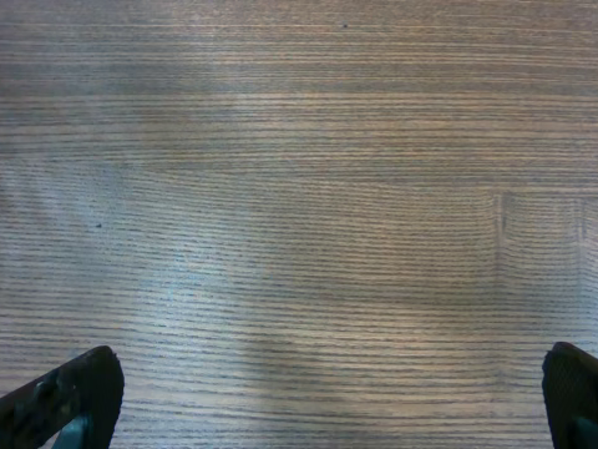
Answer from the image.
Estimate the distance from the camera to the spot at (523,250). Use a full sentence.
Measured from the camera, the spot at (523,250) is 0.167 meters away.
How far away does the spot at (464,130) sit from the point where this was shot? Use a full sentence.
The spot at (464,130) lies at roughly 0.178 meters from the camera.
Check: the spot at (128,122) nearer than 0.091 meters to camera?
No.
what depth is the spot at (445,111) at
Use a full sentence.
From the lens, the spot at (445,111) is about 0.180 meters away.
What's the depth to the spot at (495,311)? Use a full sentence.
The z-distance from the camera to the spot at (495,311) is 0.164 meters.
Kindly provide the distance between the spot at (445,111) and the spot at (128,122). Use a full sentence.
Going straight from the spot at (445,111) to the spot at (128,122) covers 0.142 meters.
Camera-to-spot at (142,391) range? Use a full sentence.
Seen from the camera, the spot at (142,391) lies at a depth of 0.166 meters.
Using depth, how far is the spot at (197,54) from the spot at (464,130)? Use a full sentence.
The distance separating the spot at (197,54) and the spot at (464,130) is roughly 0.127 meters.
